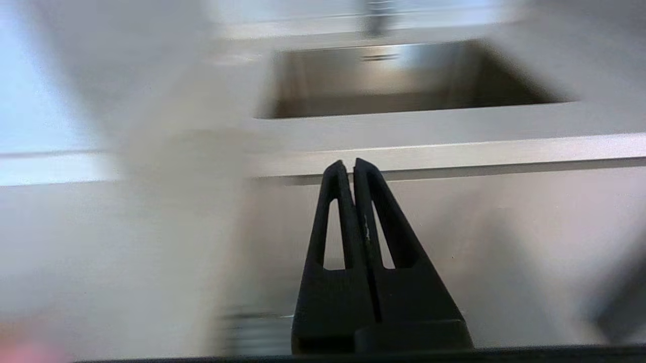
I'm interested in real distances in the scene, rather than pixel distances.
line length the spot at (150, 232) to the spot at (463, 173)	445 millimetres.
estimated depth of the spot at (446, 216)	570 millimetres.
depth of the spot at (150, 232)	346 millimetres.
